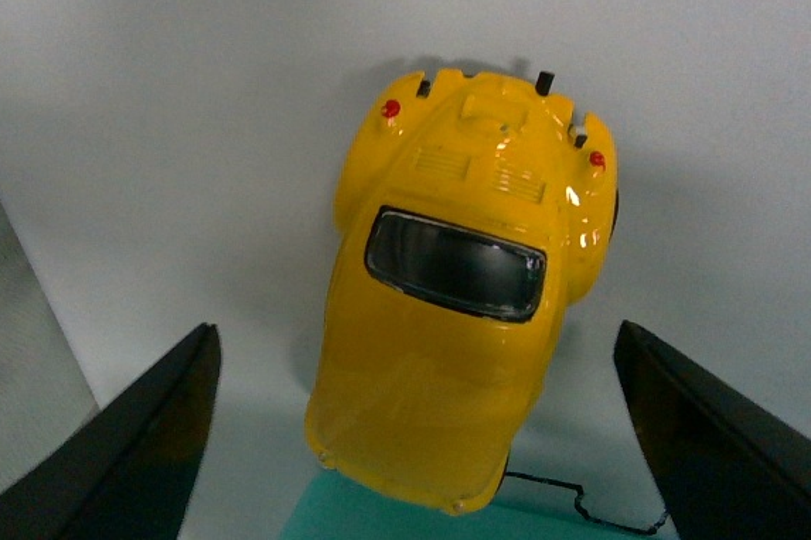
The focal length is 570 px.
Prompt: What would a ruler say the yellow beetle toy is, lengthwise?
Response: 8.1 centimeters.

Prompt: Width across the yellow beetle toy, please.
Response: 3.7 centimeters.

